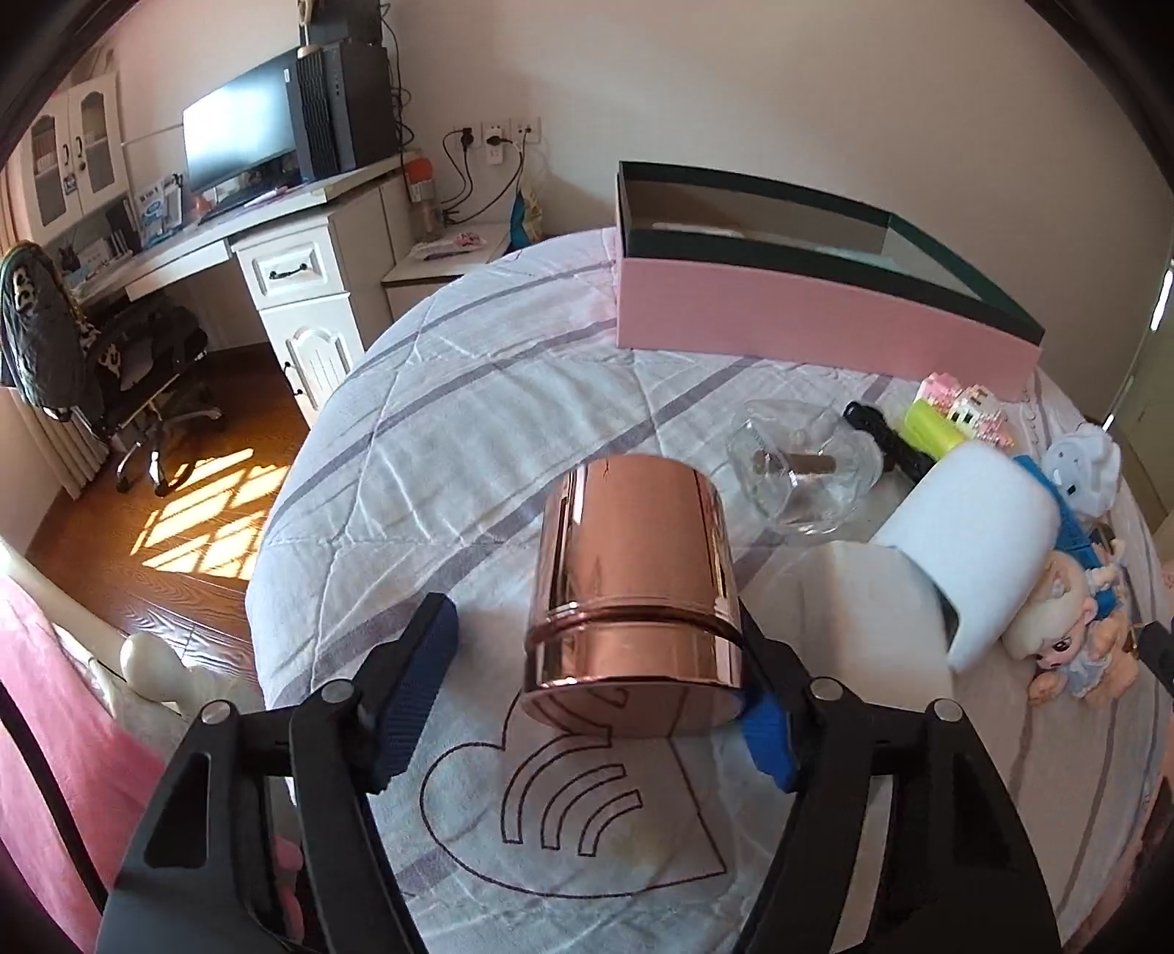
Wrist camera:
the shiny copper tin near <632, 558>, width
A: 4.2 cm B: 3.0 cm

A

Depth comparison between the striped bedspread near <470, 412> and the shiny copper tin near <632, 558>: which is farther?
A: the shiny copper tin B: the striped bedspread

B

